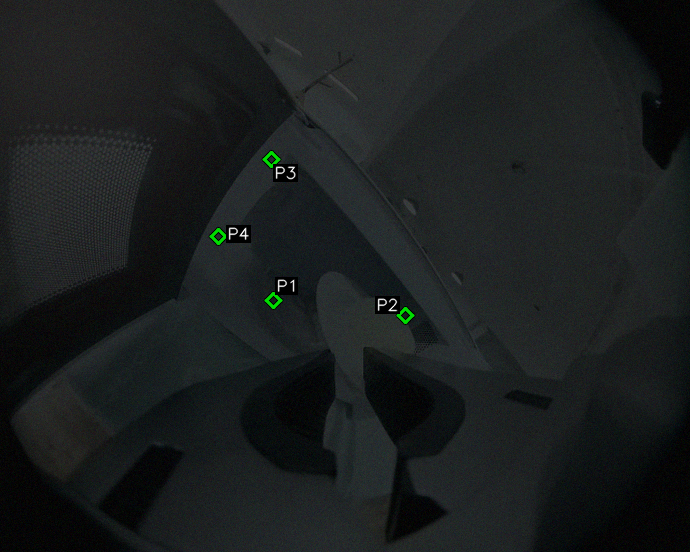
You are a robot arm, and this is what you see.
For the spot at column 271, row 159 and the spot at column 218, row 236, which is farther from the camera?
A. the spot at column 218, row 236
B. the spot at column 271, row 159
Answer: A.
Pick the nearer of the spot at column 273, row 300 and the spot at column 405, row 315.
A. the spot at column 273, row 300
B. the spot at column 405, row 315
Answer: A.
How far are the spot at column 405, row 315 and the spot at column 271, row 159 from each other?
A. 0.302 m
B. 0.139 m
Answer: A.
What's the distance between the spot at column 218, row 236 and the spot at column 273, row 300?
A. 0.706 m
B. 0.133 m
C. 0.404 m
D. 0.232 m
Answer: B.
